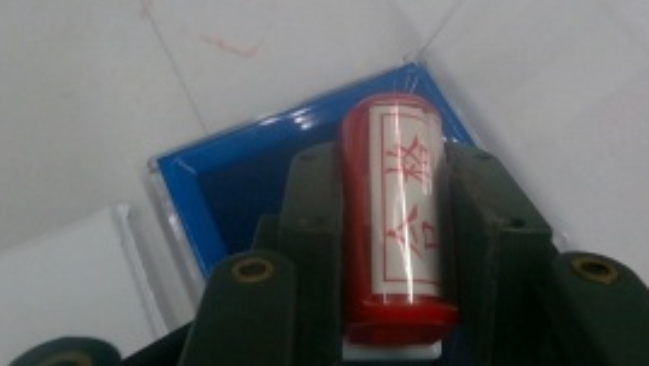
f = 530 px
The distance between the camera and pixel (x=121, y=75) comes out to 17.0 cm.
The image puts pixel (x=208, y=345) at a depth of 5.8 cm.
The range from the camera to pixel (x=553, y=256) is 7.1 cm.
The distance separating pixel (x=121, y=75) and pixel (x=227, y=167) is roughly 5.7 cm.
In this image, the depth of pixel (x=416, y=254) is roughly 8.3 cm.
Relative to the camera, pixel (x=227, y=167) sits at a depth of 14.3 cm.
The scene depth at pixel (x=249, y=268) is 7.2 cm.
